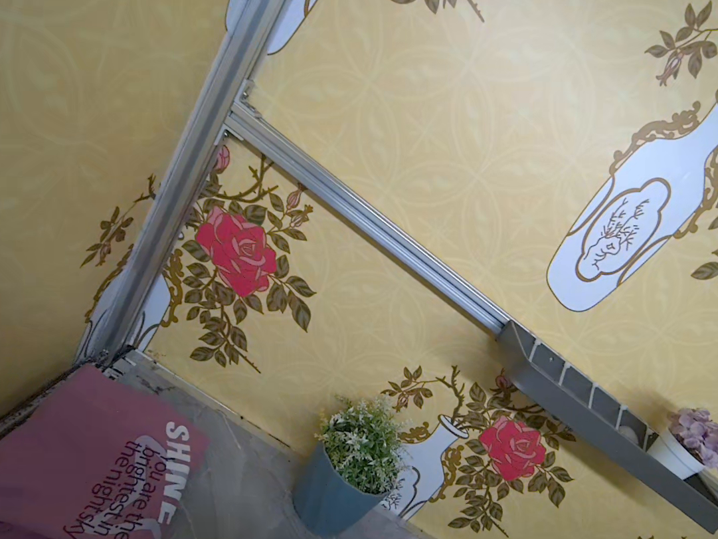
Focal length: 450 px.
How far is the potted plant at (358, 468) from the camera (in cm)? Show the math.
Actual span ≈ 13.1 cm
Edges: (314, 451), (395, 483)
Apparent span = √((395 − 314)² + (483 − 451)²) = 87 px
Distance = focal length × actual span ÷ apparent span = 450 × 13.1 ÷ 87 = 67.8 cm
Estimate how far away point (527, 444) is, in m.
0.79
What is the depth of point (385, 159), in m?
0.62
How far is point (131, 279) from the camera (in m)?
0.67
